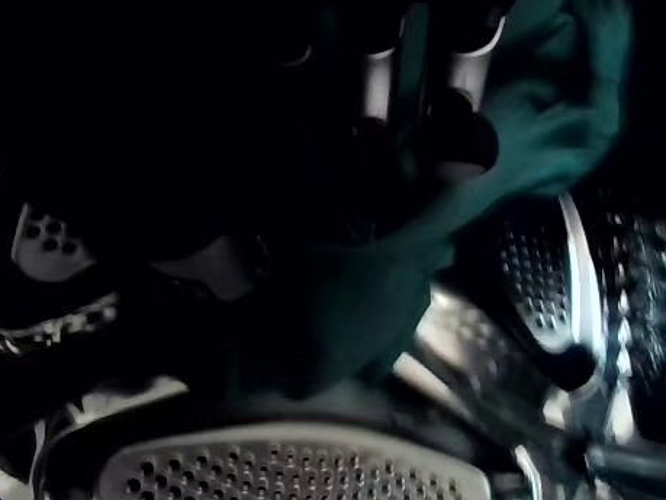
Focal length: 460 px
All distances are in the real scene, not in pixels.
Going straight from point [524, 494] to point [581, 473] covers 0.019 meters.
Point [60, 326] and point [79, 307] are 0.007 meters apart.
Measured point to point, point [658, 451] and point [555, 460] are 0.035 meters apart.
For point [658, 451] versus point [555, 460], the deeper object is point [555, 460].
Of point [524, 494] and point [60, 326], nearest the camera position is point [60, 326].
